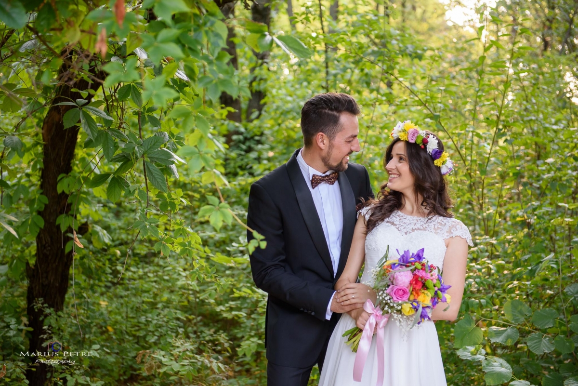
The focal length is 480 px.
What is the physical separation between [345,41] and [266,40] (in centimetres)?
361

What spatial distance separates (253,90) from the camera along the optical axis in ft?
24.6

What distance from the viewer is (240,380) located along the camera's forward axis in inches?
162

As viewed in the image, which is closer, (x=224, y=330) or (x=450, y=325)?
(x=450, y=325)

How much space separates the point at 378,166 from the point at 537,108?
1672 millimetres

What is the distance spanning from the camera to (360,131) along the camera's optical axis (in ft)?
16.1

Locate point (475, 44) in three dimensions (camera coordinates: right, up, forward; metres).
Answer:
(3.73, 2.97, 9.52)

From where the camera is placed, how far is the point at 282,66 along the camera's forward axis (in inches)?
303

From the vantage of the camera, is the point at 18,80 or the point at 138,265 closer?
the point at 18,80

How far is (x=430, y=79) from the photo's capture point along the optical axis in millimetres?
4629

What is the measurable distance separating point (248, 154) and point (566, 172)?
12.8ft

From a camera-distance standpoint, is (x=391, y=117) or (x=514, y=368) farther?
(x=391, y=117)

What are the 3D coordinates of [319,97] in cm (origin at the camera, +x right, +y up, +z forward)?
(18, 57, 286)

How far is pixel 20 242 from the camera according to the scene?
126 inches

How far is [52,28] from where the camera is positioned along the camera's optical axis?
1365 mm

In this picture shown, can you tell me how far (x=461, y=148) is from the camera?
432cm

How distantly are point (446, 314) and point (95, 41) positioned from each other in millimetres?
1922

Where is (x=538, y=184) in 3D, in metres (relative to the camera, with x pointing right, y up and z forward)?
(2.19, 0.08, 4.18)

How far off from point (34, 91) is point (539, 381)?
11.4 feet

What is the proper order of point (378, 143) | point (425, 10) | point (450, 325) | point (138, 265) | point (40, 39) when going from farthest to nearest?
point (425, 10)
point (138, 265)
point (378, 143)
point (450, 325)
point (40, 39)

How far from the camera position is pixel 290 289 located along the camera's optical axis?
2.45 metres

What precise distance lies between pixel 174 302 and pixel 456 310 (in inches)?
132

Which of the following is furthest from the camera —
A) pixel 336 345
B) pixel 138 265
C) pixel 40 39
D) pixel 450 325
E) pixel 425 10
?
pixel 425 10
